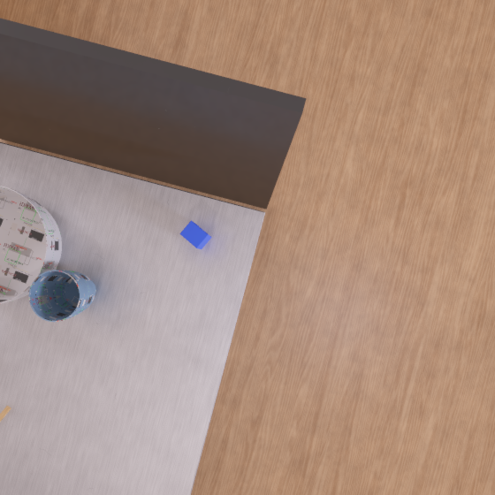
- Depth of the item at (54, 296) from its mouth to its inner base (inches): 5.0
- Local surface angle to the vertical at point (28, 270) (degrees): 90
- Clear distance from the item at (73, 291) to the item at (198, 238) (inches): 7.6
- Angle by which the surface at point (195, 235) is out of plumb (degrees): 90
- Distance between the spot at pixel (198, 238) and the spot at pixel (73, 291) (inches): 11.3
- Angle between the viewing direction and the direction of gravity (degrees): 2
